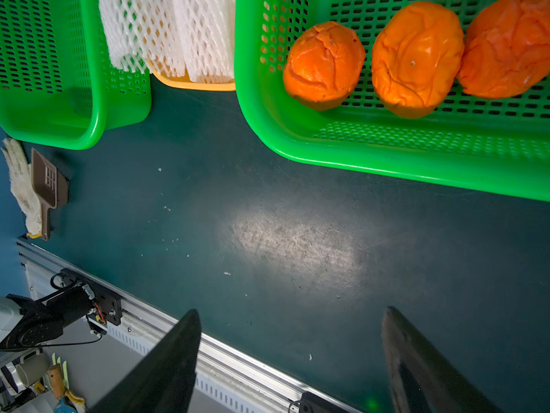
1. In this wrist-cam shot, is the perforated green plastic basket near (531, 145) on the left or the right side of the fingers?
Right.
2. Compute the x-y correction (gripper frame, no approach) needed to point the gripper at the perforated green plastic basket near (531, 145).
Right: 184 millimeters, up: 41 millimeters.
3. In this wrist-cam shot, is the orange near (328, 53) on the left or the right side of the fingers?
Right.
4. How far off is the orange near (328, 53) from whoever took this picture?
~186 millimeters.
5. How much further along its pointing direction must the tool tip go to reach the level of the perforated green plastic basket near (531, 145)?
~111 millimeters.
